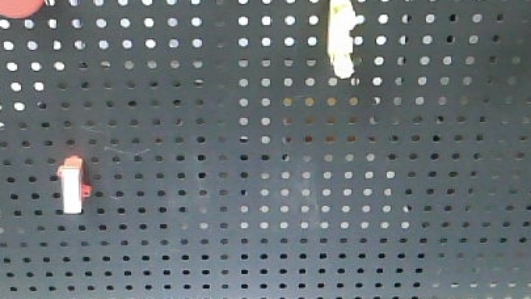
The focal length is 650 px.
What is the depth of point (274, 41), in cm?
44.1
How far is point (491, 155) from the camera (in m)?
0.483
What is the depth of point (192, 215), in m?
0.503
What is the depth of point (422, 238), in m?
0.517
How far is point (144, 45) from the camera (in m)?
0.438
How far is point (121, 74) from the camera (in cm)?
44.8
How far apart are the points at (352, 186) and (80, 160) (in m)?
0.205
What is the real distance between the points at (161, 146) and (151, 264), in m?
0.114
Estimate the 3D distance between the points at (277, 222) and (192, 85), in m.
0.135
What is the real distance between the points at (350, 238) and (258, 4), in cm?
21.0
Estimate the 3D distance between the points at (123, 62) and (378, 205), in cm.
22.3
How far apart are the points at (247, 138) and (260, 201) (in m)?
0.057
